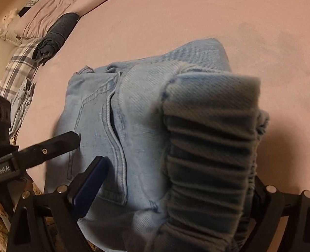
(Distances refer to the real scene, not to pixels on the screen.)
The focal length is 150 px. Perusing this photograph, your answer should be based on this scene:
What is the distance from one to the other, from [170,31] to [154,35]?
25 millimetres

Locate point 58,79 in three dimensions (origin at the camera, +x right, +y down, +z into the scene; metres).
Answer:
(-0.257, -0.115, 0.322)

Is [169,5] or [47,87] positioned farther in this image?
[47,87]

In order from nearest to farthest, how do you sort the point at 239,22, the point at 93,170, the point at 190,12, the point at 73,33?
1. the point at 93,170
2. the point at 239,22
3. the point at 190,12
4. the point at 73,33

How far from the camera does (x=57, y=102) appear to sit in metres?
0.276

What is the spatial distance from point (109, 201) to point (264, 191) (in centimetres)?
12.7

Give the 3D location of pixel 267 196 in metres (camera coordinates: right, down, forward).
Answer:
(0.062, 0.042, 0.060)

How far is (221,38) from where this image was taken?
0.137 m

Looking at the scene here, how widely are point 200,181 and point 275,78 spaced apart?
0.116 metres

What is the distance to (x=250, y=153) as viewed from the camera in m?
0.056

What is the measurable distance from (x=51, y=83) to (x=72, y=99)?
0.793 feet

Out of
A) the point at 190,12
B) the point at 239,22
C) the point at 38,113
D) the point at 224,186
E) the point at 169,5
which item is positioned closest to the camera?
the point at 224,186

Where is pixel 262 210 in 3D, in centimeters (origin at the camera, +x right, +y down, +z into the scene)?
(5.8, 4.9, 5.7)

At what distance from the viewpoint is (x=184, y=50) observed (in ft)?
0.471

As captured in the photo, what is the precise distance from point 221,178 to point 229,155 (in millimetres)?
12

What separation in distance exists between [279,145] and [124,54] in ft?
0.734

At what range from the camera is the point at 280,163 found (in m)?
0.083

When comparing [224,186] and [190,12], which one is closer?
[224,186]

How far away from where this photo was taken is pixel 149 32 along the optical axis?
0.650ft

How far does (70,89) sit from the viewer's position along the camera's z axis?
21.1cm

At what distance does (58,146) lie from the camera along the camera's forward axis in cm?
15.2

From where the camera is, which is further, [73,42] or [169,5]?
[73,42]

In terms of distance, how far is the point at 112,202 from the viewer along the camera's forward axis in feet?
0.405
